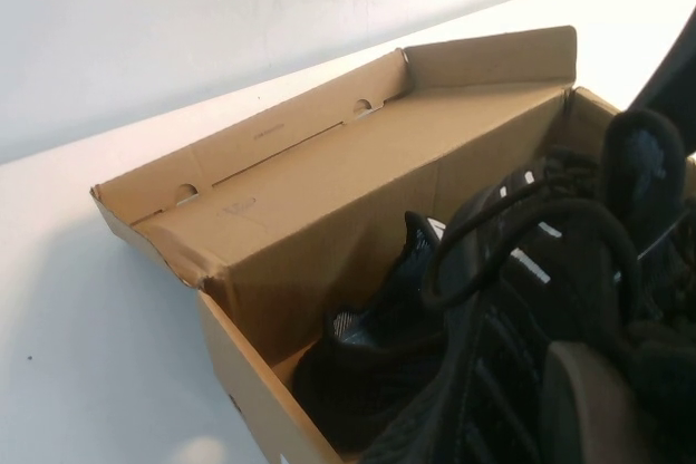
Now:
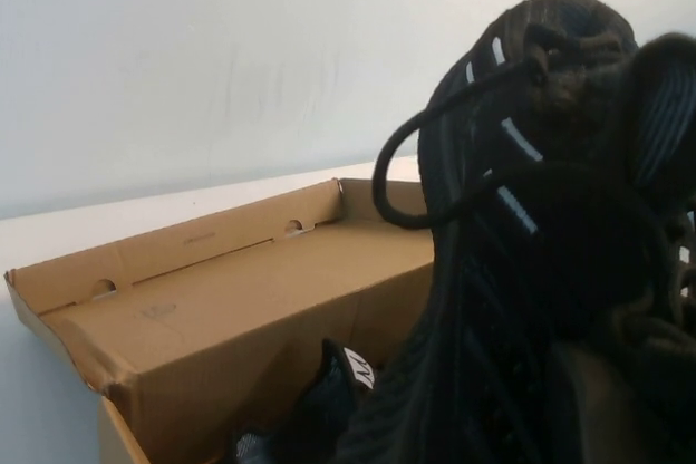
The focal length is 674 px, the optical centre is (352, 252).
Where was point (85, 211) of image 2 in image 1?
[155, 120]
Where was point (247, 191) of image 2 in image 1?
[309, 77]
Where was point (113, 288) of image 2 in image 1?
[194, 191]
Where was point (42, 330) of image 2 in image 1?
[134, 237]
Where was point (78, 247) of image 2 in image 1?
[155, 156]
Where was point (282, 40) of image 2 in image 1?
out of view
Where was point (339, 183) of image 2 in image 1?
[403, 53]
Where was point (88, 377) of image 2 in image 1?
[183, 275]
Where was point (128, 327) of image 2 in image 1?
[213, 225]
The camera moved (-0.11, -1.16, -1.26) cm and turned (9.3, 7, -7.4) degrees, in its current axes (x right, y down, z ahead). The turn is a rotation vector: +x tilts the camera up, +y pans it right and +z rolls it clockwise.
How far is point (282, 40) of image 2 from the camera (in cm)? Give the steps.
In image 1: out of view, so can't triangulate
Depth ≈ 68.3 cm
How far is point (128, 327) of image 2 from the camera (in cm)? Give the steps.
In image 1: (213, 225)
Lens distortion: small
Without the rotation = (213, 225) rotated by (-9.3, -7, 7.4) degrees = (121, 312)
Shift in y = 312 − 327 = -15 px
Pixels from centre = 312 − 252 = 60 px
Depth = (focal length × move down − pixels from centre × move ahead) / shift = (674 × (-1.16) − 60 × (-1.26)) / (-15) = (-781.84 − (-75.6)) / (-15) = -706.24 / (-15) = 47.1 cm
